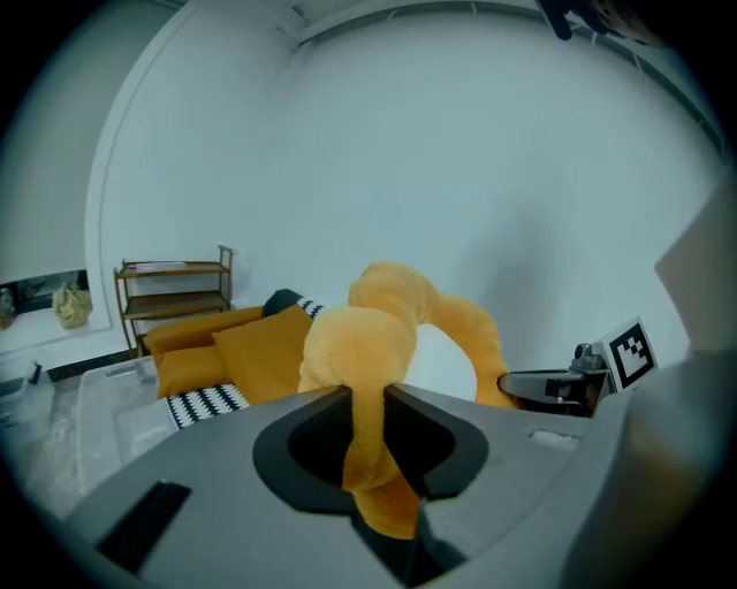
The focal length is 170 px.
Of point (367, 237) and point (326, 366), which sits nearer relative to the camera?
point (326, 366)

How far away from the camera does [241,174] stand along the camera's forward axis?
0.968m

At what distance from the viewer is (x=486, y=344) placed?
179mm

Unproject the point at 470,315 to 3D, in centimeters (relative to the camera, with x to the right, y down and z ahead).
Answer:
(12.2, 2.5, 18.5)

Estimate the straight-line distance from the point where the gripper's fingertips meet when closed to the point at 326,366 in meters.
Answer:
0.035

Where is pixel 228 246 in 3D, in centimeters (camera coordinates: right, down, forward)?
(-105.4, -36.4, 110.9)

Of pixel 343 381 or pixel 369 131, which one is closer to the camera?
pixel 343 381

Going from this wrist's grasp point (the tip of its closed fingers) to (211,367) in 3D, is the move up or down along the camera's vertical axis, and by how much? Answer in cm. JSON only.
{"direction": "down", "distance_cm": 21.2}

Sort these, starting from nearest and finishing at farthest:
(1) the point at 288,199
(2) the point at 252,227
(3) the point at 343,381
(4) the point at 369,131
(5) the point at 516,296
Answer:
1. (3) the point at 343,381
2. (5) the point at 516,296
3. (4) the point at 369,131
4. (1) the point at 288,199
5. (2) the point at 252,227

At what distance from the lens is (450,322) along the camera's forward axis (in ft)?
0.595

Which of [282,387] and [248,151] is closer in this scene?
[282,387]

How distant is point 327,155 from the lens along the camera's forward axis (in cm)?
70.9

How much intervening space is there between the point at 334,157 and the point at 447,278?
0.748 meters

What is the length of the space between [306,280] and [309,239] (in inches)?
7.92

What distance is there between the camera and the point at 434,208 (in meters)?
0.557

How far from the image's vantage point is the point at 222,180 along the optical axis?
2.895 feet

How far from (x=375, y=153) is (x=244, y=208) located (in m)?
1.020

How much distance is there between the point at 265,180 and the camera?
36.06 inches

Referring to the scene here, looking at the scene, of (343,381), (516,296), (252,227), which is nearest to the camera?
(343,381)

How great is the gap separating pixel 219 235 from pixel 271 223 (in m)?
0.523

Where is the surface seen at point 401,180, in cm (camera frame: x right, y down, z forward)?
(13.4, -43.7, 59.0)

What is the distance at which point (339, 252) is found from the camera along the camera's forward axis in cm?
74.9

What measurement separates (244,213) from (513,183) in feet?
5.000

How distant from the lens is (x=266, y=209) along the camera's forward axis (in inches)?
36.79

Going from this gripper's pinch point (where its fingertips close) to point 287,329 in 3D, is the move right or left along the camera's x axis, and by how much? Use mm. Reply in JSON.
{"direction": "left", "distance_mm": 329}

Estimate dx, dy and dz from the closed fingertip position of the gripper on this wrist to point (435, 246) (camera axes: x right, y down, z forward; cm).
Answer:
(23.6, -22.0, 46.5)

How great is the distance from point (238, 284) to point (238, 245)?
11.75 inches
